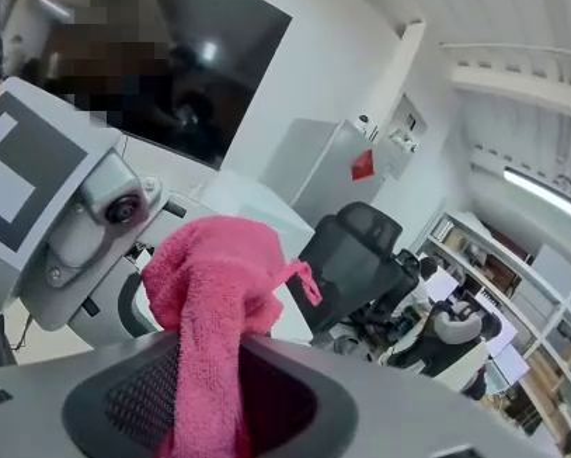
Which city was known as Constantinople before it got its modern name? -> Istanbul was formerly known as Constantinople.
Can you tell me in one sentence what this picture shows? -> A bright pink, fluffy cloth is bunched up in front of my camera, with robotic-looking equipment beside it and people sitting at desks in the background.
Depth reading at point (250, 204), in metres? Just the number. -> 0.602
I'd like the distance from the camera to point (340, 124). Give it in metres. Just the number. -> 1.064
Depth estimate for the cloth located at (208, 335), please. Give it in metres. Just the number. -> 0.080
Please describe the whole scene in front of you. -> My view is tilted, with a pink cloth held up close near a grey and black structure, and a pale machine with a camera-like lens to the left. Behind it are a large dark screen on a white wall, a grey cabinet or fridge with a red diamond-shaped decoration, and a black office chair. On the right, people sit at desks beside white shelves filled with various items.
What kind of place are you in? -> An office or workshop
